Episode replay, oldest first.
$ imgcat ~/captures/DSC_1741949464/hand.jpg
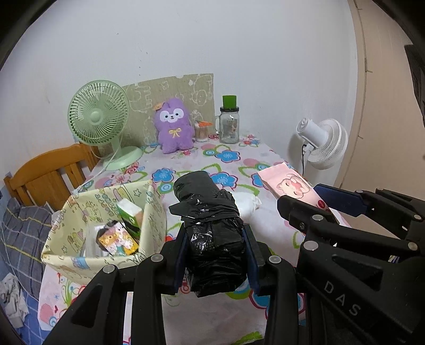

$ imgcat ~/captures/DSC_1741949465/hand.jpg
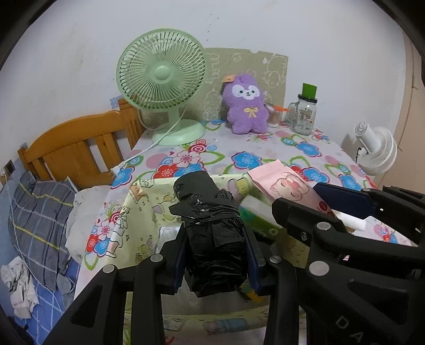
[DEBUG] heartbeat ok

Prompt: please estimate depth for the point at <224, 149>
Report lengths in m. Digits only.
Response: 0.427

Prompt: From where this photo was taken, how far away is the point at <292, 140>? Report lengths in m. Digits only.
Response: 0.466

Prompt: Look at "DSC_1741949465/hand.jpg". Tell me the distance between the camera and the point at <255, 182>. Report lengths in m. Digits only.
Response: 0.123

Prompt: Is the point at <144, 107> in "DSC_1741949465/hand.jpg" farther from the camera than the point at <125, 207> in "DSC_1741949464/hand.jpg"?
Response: yes

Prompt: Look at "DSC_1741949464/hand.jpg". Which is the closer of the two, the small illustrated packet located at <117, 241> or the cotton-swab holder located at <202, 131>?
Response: small illustrated packet

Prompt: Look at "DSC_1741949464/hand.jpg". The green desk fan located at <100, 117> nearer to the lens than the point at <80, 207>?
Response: no

